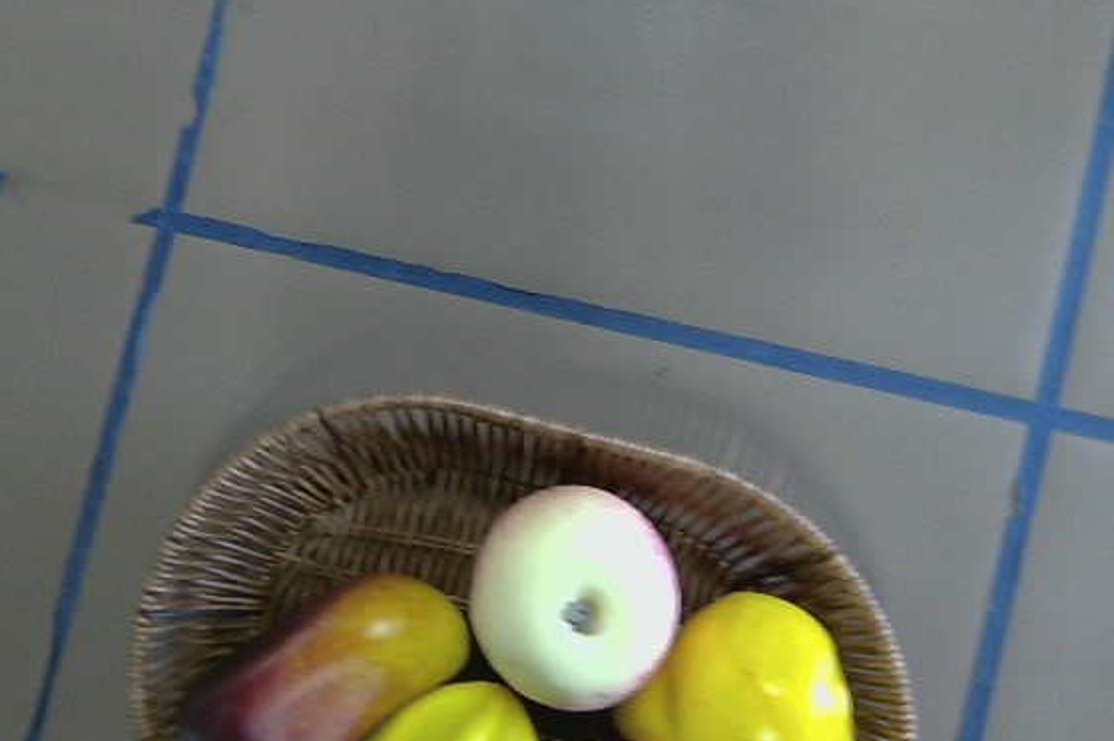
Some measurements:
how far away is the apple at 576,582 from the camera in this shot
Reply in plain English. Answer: Roughly 12.9 inches.
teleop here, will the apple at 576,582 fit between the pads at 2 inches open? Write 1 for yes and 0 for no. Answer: 0
